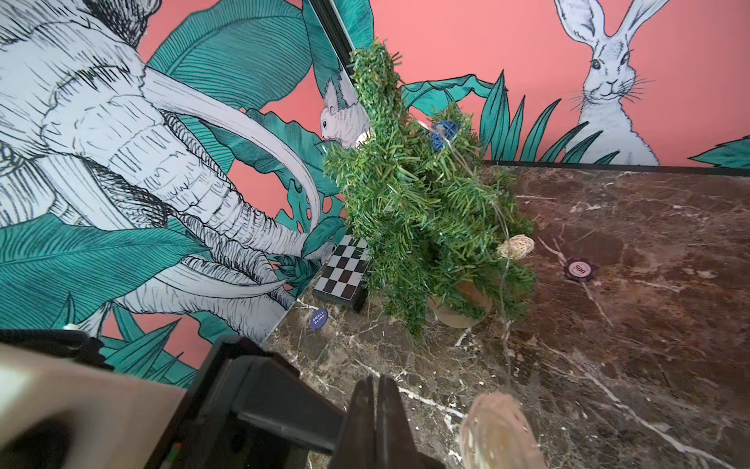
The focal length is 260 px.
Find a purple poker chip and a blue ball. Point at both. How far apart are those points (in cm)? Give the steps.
Purple poker chip: at (579, 269), depth ≈ 40.9 cm
Blue ball: at (446, 127), depth ≈ 26.5 cm
Difference in the image plane ≈ 28.9 cm
Depth difference = 40.9 - 26.5 = 14.4 cm
Total distance = √(difference in the image plane² + depth difference²) = √(28.9² + 14.4²) = 32.3 cm
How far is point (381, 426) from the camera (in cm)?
6.9
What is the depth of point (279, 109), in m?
0.62
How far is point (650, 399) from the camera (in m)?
0.30
